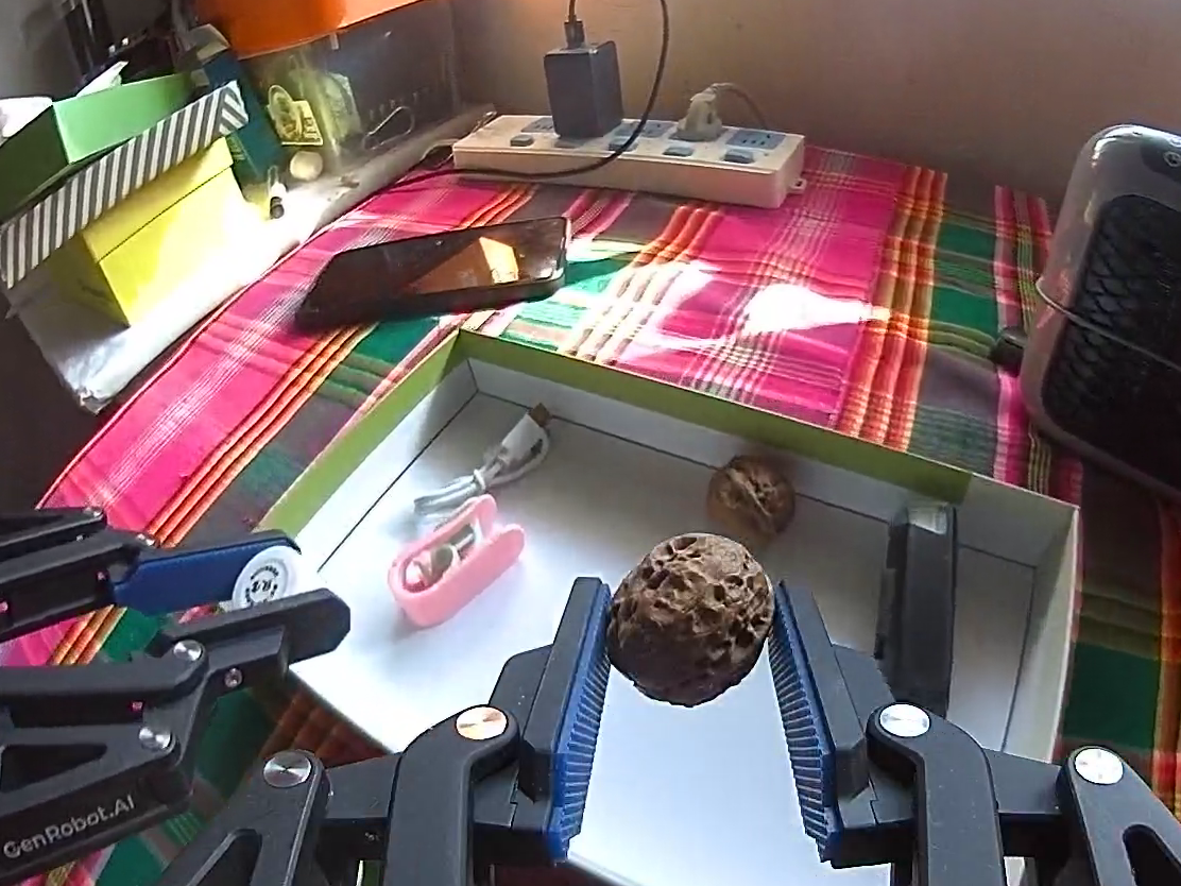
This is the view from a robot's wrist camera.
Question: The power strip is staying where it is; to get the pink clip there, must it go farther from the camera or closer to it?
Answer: Farther

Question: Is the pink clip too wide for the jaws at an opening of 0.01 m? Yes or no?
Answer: Yes

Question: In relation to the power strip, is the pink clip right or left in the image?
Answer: Left

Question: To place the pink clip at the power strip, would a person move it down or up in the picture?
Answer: Up

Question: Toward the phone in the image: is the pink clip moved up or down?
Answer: Up

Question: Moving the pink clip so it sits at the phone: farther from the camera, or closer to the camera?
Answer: Farther

